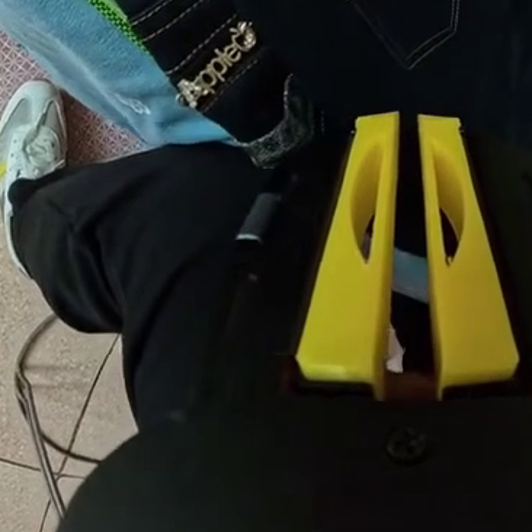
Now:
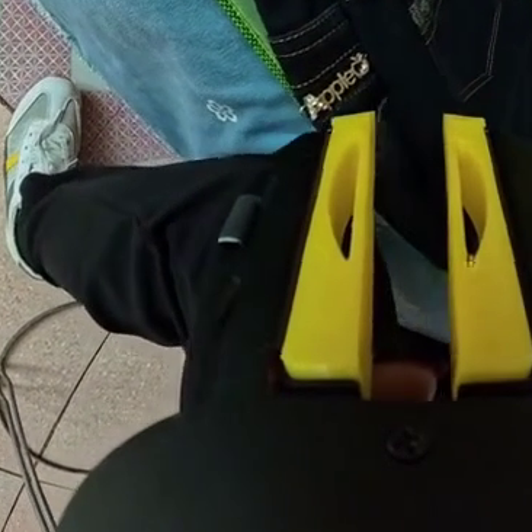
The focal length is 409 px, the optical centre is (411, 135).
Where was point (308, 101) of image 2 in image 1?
[184, 86]
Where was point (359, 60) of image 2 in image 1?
[242, 31]
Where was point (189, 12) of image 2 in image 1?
[61, 6]
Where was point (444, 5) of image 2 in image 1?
out of view
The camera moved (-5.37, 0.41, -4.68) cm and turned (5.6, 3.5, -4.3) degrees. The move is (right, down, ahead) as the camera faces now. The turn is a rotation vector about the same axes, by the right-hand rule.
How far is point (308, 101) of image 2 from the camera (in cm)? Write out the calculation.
Match in image 1: (184, 86)
Lens distortion: too large to triangulate
Depth by eye ~ 20.2 cm
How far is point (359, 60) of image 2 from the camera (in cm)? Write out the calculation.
Match in image 1: (242, 31)
Lens distortion: too large to triangulate
Depth by eye ~ 21.4 cm
